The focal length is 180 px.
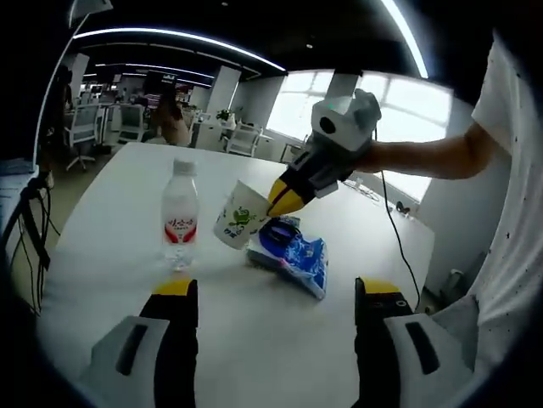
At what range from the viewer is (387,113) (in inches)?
83.72

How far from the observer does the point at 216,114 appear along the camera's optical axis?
3.324m

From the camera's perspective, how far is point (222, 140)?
306.6 cm

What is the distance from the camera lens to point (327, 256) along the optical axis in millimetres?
405

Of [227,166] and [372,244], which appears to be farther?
[227,166]

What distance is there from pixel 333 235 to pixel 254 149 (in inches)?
111.97

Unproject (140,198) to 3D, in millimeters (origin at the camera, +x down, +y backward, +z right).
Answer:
(-9, -353, -342)

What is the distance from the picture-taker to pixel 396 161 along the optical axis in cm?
23.4

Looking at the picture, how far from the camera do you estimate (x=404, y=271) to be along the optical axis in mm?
458

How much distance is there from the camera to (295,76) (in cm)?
372.7

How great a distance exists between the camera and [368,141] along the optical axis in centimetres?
19.7

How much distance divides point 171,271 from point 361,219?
0.794 metres

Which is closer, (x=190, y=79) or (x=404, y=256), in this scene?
(x=404, y=256)

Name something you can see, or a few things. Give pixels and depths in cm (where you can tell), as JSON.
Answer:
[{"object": "black cable", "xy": [397, 234]}, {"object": "clear water bottle", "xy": [180, 217]}, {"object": "white paper cup", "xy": [236, 218], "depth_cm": 22.6}, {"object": "white table", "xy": [110, 255]}, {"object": "blue plastic packet", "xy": [294, 252], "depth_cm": 34.9}]

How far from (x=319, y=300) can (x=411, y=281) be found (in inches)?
15.46

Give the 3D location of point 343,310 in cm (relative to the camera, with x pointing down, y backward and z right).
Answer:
(20.1, -27.0, 12.4)

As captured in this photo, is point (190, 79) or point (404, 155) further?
point (190, 79)

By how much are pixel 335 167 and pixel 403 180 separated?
247.2cm
